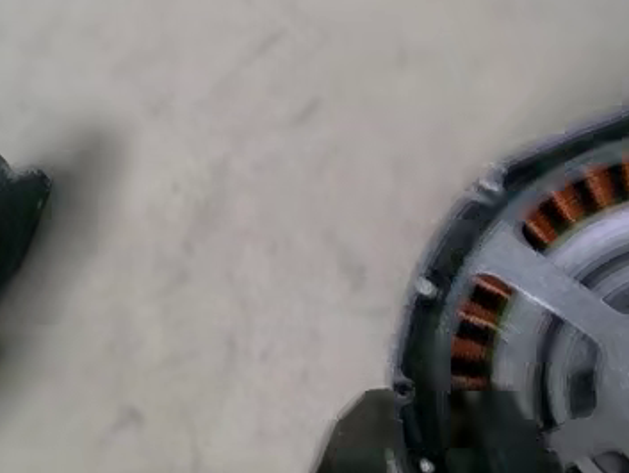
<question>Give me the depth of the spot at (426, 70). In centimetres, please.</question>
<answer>I'd estimate 15.9 centimetres.</answer>
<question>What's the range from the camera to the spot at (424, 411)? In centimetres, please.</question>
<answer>Maybe 9.9 centimetres.</answer>
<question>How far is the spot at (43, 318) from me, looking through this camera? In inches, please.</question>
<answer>About 7.7 inches.</answer>
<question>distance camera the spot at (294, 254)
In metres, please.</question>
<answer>About 0.169 metres from the camera.</answer>
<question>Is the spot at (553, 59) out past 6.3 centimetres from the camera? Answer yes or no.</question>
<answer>Yes</answer>
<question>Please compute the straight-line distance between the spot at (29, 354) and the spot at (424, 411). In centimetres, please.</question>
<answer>Estimated: 13.7 centimetres.</answer>
